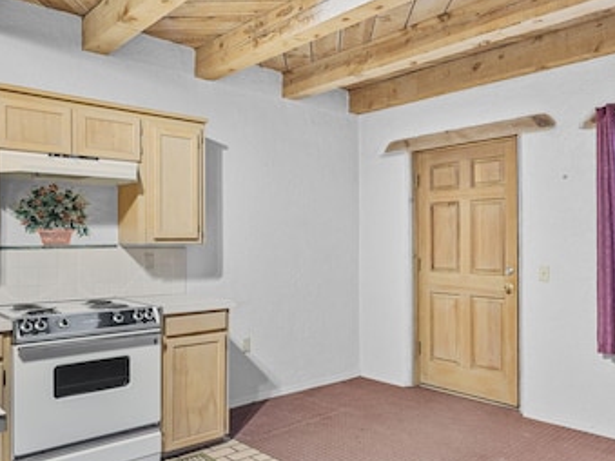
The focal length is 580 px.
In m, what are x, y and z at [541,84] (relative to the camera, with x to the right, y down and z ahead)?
(1.65, -1.02, 4.18)

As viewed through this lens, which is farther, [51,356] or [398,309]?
[398,309]

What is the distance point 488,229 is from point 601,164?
3.30ft

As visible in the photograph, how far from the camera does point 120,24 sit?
329cm

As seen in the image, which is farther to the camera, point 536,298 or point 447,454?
point 536,298

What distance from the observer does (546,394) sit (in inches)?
161

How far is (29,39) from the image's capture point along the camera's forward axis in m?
3.50

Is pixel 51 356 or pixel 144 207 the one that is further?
pixel 144 207

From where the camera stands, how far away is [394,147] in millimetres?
5091

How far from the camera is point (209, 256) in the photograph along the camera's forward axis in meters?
4.33

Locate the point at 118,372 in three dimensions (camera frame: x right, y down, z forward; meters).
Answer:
(-1.01, 0.77, 3.07)

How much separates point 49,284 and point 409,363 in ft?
9.86

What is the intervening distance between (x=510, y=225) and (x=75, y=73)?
10.5ft

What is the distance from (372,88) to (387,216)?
1143mm

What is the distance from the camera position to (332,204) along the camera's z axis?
17.2ft

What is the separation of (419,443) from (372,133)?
285 cm

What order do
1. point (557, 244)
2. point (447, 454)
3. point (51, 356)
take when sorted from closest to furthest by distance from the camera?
point (51, 356) → point (447, 454) → point (557, 244)

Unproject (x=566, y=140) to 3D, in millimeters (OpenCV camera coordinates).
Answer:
(1780, -610, 4042)

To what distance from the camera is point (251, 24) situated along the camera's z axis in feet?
12.4

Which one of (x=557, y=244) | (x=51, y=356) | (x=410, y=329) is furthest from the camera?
(x=410, y=329)

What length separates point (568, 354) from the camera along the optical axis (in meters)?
3.99

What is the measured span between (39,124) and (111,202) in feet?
2.57

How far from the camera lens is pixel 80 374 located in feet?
9.64
